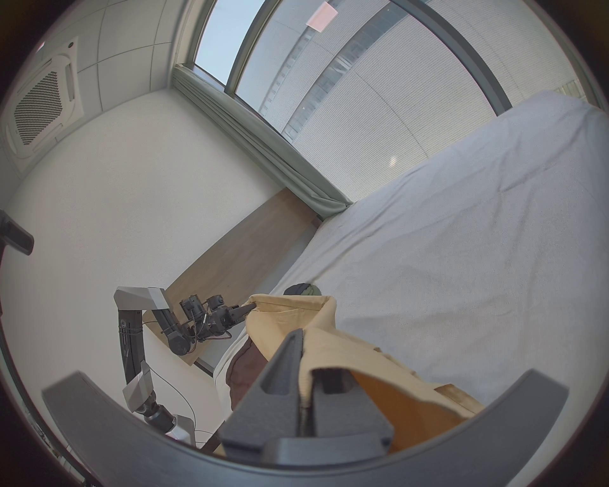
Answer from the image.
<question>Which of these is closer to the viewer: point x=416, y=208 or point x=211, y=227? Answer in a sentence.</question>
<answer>Pretty sure it's point x=416, y=208.</answer>
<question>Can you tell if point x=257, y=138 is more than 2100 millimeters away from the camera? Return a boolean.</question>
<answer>false</answer>
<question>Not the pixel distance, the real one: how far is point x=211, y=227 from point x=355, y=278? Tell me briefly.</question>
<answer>1014 millimeters or so.</answer>
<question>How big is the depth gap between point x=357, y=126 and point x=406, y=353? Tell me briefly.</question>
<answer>752 millimeters.</answer>
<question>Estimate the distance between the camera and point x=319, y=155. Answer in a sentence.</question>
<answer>Point x=319, y=155 sits about 1230 millimeters away.</answer>
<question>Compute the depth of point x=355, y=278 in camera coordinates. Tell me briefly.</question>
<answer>Maybe 494 millimeters.</answer>
